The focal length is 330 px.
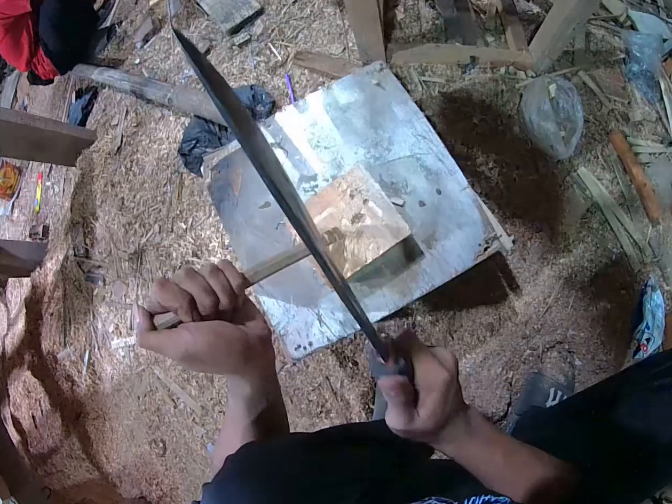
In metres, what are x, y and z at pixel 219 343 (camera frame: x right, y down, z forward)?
(-0.085, 0.066, 0.222)

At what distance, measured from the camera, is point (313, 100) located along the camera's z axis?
1.408 ft

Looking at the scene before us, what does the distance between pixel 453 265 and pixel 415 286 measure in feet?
0.182

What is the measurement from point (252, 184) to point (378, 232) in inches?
7.28

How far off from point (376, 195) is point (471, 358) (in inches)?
14.87

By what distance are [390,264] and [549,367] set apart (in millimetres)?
412

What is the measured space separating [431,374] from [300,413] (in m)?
0.449

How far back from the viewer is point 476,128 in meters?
0.550

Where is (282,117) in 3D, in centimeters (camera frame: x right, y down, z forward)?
(-7.6, -19.1, 43.3)

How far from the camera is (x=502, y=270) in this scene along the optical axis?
54.4 centimetres

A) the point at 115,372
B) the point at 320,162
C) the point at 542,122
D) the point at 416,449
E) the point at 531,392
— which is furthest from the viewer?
the point at 115,372

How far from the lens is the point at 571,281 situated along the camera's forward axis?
1.669 feet

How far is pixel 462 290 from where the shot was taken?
557 millimetres

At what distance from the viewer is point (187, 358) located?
20.7cm

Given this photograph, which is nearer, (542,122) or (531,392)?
(542,122)

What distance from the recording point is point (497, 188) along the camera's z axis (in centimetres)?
54.1

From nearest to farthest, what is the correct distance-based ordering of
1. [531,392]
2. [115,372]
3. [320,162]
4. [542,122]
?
[320,162] < [542,122] < [531,392] < [115,372]

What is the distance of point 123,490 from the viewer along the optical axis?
2.140 feet

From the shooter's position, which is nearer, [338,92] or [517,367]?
[338,92]

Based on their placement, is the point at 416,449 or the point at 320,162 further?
the point at 320,162

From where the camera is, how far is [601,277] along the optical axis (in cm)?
49.0

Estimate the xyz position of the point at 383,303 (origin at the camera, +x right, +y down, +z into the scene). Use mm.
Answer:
(59, 63, 401)

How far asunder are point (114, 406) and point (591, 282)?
1279 millimetres
